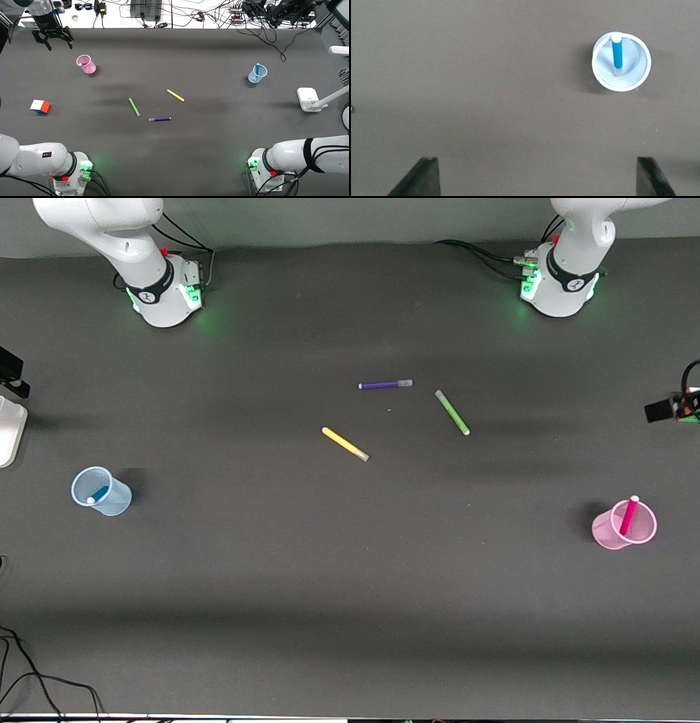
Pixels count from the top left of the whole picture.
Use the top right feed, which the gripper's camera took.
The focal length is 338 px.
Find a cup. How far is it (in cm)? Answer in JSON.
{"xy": [634, 70], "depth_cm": 57.8}
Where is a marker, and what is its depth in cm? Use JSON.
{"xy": [618, 53], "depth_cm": 56.2}
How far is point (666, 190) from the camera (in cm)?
11.8
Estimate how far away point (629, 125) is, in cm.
62.5
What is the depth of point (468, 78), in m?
0.631
